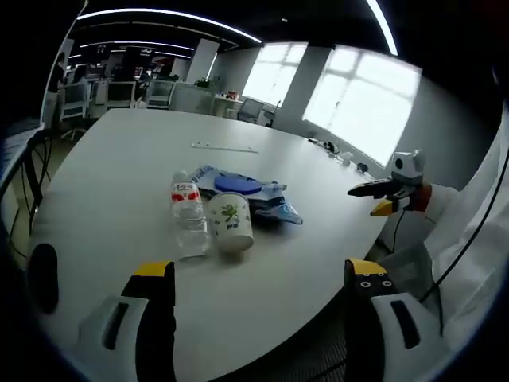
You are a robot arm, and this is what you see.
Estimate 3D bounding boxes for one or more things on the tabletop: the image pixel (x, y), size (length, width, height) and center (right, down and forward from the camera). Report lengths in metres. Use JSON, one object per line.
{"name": "clear plastic bottle", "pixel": [192, 237], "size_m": [0.159, 0.046, 0.056], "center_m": [-0.117, 0.030, 0.259]}
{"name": "white paper cup", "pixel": [229, 212], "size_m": [0.078, 0.059, 0.063], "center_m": [-0.042, 0.056, 0.260]}

